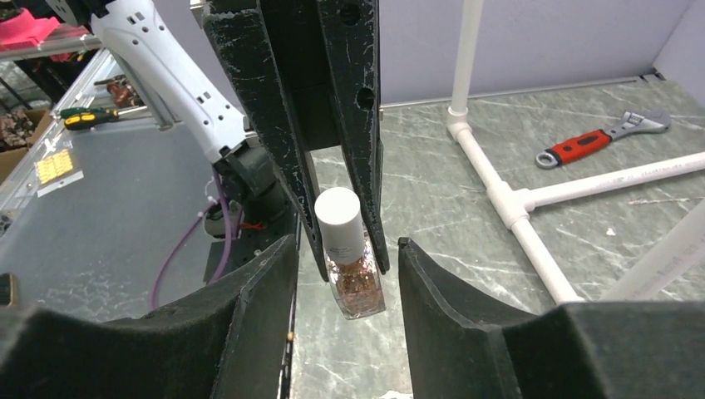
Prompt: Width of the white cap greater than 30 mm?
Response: no

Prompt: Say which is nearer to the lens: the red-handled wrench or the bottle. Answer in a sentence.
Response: In this photo, of the red-handled wrench and the bottle, the one closer to the camera is the bottle.

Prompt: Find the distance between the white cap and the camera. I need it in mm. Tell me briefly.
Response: The camera depth at the white cap is 123 mm.

